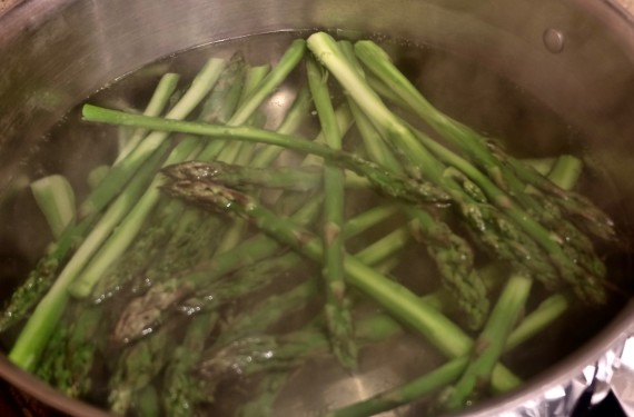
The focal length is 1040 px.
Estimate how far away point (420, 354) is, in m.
0.428
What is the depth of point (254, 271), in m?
0.439
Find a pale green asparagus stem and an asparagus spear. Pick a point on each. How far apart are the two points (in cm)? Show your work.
Pale green asparagus stem: pixel (333, 225), depth ≈ 44.2 cm
Asparagus spear: pixel (284, 141), depth ≈ 47.8 cm
Gap across the image ≈ 4.4 cm
Depth gap = 47.8 − 44.2 = 3.6 cm
Total distance = √(gap across the image² + depth gap²) = √(4.4² + 3.6²) = 5.7 cm
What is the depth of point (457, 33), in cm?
54.8
